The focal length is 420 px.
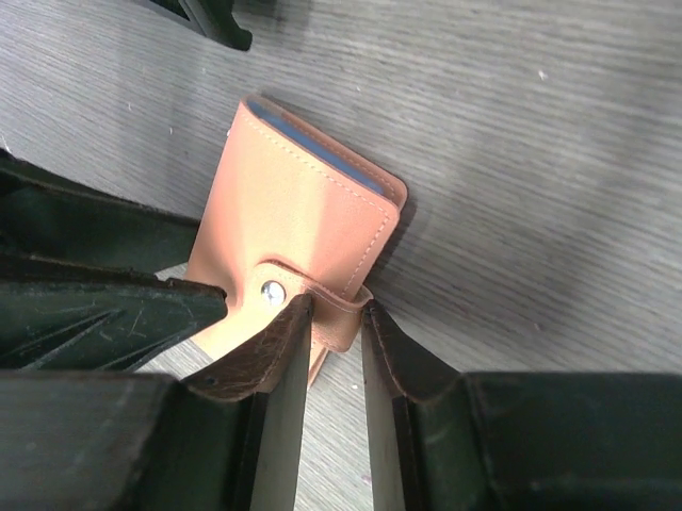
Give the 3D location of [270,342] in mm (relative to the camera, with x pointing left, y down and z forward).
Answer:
(17, 20, 98)

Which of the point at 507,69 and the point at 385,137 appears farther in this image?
the point at 385,137

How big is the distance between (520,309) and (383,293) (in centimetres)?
4.7

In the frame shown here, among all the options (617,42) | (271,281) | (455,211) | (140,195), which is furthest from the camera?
(140,195)

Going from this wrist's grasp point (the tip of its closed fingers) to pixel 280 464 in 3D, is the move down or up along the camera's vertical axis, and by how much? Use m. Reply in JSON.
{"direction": "down", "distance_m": 0.022}

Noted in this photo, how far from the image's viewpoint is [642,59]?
0.315ft

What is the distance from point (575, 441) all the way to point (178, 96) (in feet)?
0.658

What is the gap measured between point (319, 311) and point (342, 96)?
0.074 m

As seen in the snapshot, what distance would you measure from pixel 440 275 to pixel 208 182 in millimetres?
114

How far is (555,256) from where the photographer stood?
0.116 metres

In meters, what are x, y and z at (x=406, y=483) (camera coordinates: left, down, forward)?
(-0.010, 0.034, 0.062)

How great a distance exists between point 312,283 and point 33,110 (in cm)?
25.0

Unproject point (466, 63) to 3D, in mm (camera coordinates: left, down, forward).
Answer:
(-35, -54, 118)

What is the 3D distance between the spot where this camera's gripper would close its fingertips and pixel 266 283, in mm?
26

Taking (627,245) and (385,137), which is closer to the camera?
(627,245)

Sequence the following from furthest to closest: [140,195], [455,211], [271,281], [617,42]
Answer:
1. [140,195]
2. [271,281]
3. [455,211]
4. [617,42]

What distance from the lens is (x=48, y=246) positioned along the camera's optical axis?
0.535ft

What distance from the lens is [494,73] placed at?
11.4 cm

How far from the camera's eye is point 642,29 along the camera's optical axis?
0.095m

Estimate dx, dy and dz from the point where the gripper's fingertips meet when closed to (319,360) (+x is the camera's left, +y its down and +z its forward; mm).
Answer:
(6, 23, 13)

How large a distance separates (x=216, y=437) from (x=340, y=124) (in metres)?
0.117

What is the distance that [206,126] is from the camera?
182 millimetres

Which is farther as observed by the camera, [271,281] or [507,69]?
[271,281]

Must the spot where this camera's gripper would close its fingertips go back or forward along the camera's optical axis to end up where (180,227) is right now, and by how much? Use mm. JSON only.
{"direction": "forward", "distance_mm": 30}

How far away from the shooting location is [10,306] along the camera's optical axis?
116 mm

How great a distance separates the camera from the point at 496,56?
0.113m

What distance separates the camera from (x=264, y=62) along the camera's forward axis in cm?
15.7
